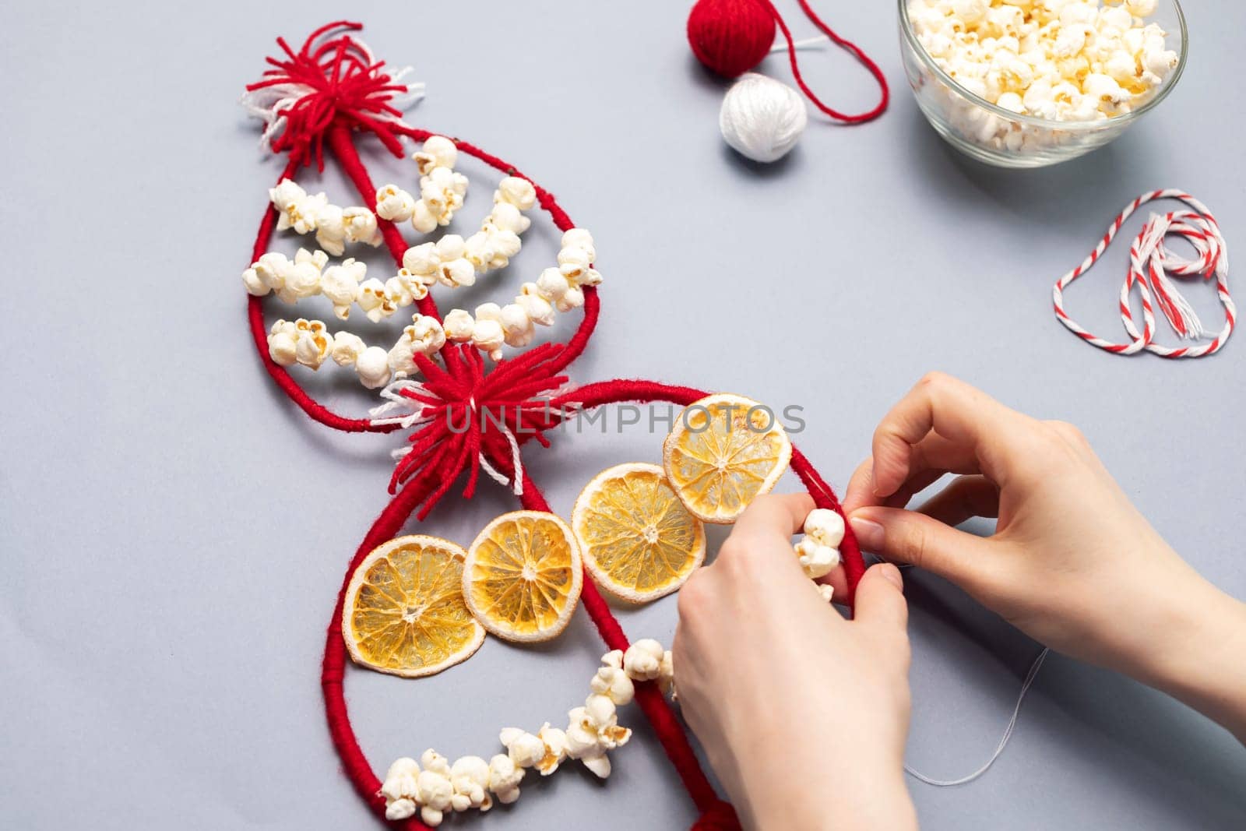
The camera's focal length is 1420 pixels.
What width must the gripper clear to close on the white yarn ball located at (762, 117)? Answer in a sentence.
From the image, the width of the white yarn ball located at (762, 117) is estimated at 1.5 inches.

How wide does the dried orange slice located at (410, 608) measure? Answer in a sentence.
Measured across, the dried orange slice located at (410, 608) comes to 2.2 inches.

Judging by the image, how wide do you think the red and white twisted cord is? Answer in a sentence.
The red and white twisted cord has a width of 3.1 inches.

